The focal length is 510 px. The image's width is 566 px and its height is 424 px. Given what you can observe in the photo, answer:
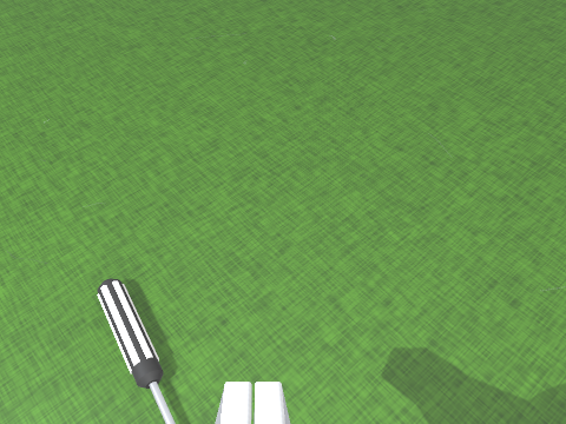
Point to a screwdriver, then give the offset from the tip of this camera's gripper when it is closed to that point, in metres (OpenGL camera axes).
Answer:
[133,340], offset (-0.063, -0.008, -0.099)

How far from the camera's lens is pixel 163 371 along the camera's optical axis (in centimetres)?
24.0

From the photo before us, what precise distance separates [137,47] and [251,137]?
0.480ft

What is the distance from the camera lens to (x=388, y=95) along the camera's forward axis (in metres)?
0.372

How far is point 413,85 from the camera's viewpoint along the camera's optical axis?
379 mm

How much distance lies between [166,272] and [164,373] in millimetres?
58

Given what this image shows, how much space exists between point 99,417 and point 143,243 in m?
0.098

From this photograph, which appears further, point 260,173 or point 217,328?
point 260,173

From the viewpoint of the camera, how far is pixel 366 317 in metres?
0.263

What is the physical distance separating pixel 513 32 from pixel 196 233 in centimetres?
31.1

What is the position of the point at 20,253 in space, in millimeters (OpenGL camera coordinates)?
(-151, -24, -292)

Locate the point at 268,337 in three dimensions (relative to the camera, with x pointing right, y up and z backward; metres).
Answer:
(-0.008, -0.063, -0.257)

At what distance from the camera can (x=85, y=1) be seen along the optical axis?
0.463 meters

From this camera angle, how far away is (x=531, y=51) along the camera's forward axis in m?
0.402

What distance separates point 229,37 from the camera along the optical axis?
423 millimetres

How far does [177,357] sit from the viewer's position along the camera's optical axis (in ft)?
0.825
